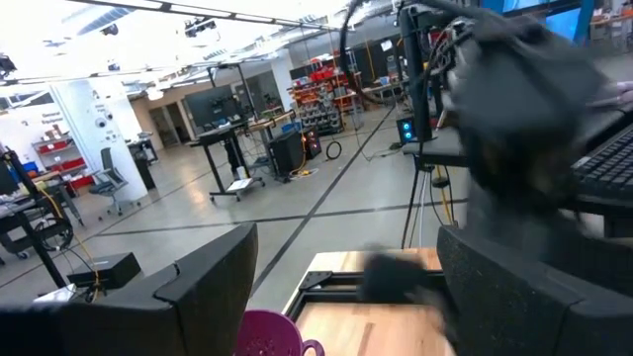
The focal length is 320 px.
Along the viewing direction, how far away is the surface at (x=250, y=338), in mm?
342 mm.
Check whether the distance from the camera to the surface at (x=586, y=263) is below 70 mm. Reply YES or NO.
NO.
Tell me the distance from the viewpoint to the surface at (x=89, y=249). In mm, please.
3805 mm.
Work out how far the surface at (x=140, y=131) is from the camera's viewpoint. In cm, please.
538.3 cm.
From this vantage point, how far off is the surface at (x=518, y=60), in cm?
16.4 cm.
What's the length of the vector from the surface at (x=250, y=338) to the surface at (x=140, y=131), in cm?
592.5 cm.
